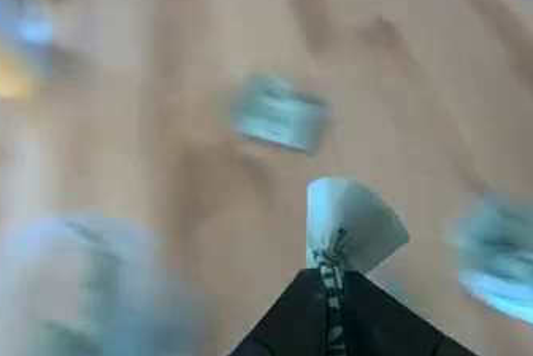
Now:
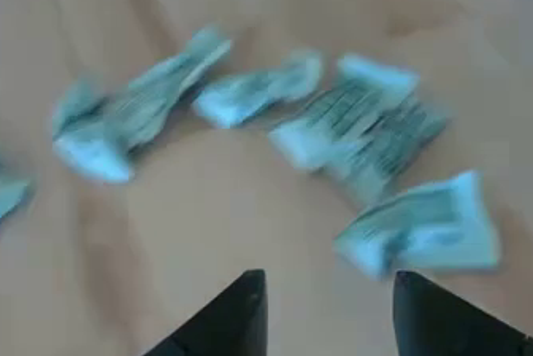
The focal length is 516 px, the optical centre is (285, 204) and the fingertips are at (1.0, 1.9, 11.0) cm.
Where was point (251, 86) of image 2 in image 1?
out of view
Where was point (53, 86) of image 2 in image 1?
[445, 203]
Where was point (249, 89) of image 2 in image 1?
out of view
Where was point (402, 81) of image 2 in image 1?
out of view
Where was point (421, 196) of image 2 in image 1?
out of view
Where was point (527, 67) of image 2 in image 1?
out of view
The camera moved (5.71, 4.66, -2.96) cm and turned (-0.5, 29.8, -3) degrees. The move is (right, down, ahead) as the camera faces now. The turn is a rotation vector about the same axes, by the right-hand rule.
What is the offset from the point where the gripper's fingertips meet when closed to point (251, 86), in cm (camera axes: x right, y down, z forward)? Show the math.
Match in image 1: out of view, so can't triangulate
Depth by eye ≈ 20.6 cm
Right of the camera = (x - centre x) · depth / focal length = (251 - 285) · 20.6 / 516 = -1.4 cm
Down from the camera = (y - centre y) · depth / focal length = (86 - 204) · 20.6 / 516 = -4.7 cm
From the fingertips = (right, down, depth) - fingertips = (-1.4, -4.7, 20.6) - (1.0, 1.9, 11.0) = (-2.4, -6.6, 9.6) cm
Would the fingertips close on that exact spot? no
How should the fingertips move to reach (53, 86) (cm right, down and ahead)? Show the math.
Match in image 1: (445, 203)
Lens distortion: small
Corrected for the turn = (445, 203) rotated by (0.5, -29.8, 3) degrees = (170, 200)
Shift in x = 170 - 53 = 117 px
Pixels from centre = 170 - 285 = -115 px
Depth = (focal length · move right - pixels from centre · move ahead) / shift = (516 · 5.71 - (-115) · (-2.96)) / 117 = (2946.36 - 340.4) / 117 = 2605.96 / 117 = 22.3 cm
Right of the camera = (x - centre x) · depth / focal length = (53 - 285) · 22.3 / 516 = -10.0 cm
Down from the camera = (y - centre y) · depth / focal length = (86 - 204) · 22.3 / 516 = -5.1 cm
From the fingertips = (right, down, depth) - fingertips = (-10.0, -5.1, 22.3) - (1.0, 1.9, 11.0) = (-11.0, -7.0, 11.3) cm
Would the fingertips close on that exact spot? no
